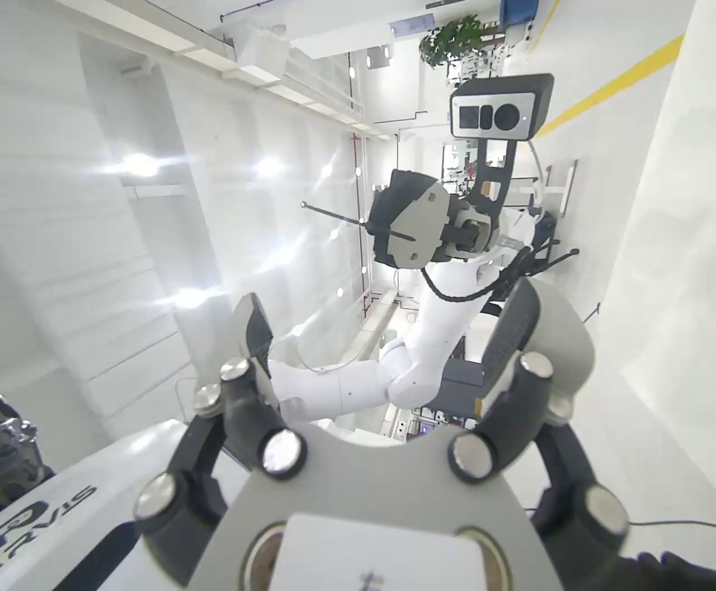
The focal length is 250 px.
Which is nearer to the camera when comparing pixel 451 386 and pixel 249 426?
pixel 249 426

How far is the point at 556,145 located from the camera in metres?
2.700

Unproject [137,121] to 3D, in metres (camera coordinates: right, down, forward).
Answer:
(-3.603, -2.311, 3.711)

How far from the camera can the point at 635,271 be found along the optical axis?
1.124ft

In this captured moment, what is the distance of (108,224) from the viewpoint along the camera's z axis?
3.480 m

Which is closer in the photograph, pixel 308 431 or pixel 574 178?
pixel 308 431

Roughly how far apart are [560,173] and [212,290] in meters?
5.262

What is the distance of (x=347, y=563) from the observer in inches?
1.72

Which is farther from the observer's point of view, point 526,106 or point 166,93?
point 166,93

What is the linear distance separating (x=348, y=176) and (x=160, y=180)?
432.8cm

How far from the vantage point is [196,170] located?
4128 mm

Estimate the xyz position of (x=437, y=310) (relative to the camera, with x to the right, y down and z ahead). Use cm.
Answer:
(8.9, 5.4, 38.7)

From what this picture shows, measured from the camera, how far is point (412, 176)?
0.491ft

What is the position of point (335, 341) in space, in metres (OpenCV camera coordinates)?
(-1.188, 1.763, 6.777)

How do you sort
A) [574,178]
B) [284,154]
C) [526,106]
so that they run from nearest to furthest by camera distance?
[526,106]
[574,178]
[284,154]

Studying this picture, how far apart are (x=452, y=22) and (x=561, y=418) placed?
6.239 meters

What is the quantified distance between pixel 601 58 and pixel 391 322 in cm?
671.8

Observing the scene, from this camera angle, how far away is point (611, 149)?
1.705 m

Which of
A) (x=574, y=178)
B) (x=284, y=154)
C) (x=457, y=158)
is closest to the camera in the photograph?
(x=574, y=178)

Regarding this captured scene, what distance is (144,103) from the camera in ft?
12.398

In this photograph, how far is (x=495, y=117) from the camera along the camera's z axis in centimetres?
18.4

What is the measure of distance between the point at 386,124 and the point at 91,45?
557.8cm

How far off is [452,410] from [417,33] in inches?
272.18
